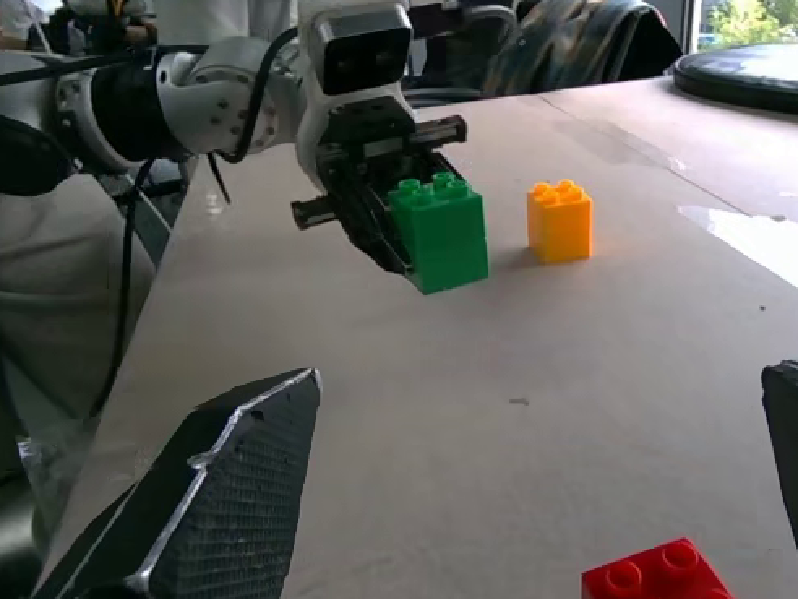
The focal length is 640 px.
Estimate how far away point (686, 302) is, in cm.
33.3
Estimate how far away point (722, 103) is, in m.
0.712
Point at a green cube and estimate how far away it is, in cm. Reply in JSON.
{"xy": [438, 216], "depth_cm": 25.1}
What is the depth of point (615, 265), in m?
0.375
